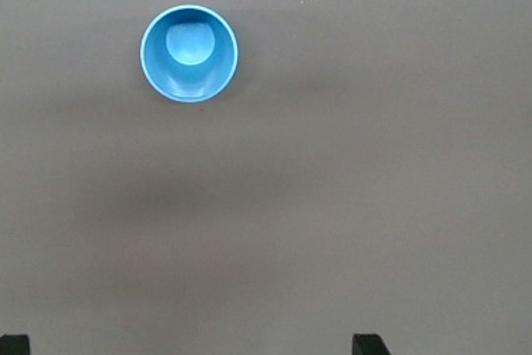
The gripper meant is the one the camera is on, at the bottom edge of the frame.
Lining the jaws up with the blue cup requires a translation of 1 in to the left and 5 in up.
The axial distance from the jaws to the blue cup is 15 in.
